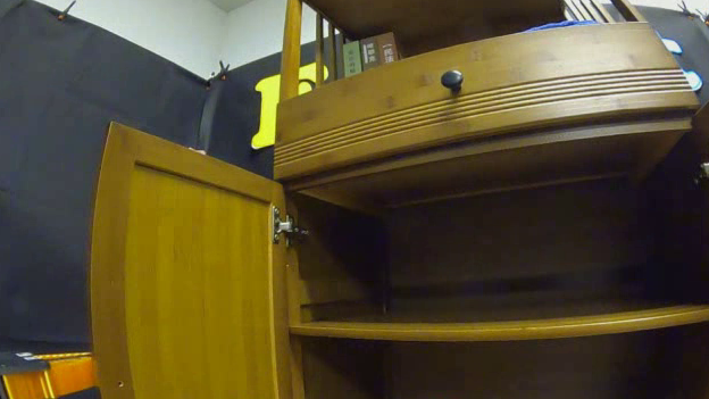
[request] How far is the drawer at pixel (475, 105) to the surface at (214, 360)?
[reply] 445 millimetres
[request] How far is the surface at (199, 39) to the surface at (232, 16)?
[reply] 458 millimetres
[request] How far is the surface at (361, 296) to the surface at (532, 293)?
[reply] 341 millimetres
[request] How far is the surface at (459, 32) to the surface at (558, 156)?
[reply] 622 millimetres
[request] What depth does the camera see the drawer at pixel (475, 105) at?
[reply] 395 millimetres
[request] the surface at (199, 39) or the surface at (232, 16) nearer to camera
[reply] the surface at (199, 39)
